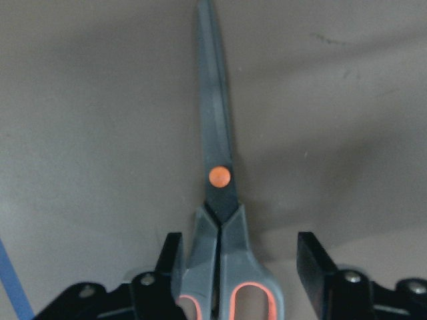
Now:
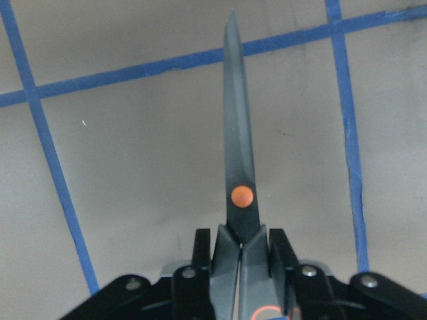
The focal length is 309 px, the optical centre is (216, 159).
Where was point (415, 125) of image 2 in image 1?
out of view
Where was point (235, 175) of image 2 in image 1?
moved
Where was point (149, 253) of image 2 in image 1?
[111, 262]
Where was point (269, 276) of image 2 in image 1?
moved
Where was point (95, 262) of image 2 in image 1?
[25, 280]
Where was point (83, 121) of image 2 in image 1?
out of view
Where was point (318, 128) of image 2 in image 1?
[388, 24]
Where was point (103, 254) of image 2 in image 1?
[36, 267]
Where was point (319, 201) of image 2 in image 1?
[392, 156]
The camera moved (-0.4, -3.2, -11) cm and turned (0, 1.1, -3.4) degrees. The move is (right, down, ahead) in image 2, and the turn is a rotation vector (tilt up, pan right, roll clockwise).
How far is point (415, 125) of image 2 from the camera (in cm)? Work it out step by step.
In image 1: out of view, so can't triangulate
Depth by eye ≈ 25.1 cm
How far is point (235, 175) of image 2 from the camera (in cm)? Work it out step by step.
In image 1: it moved, so can't triangulate
Depth by eye ≈ 14.7 cm
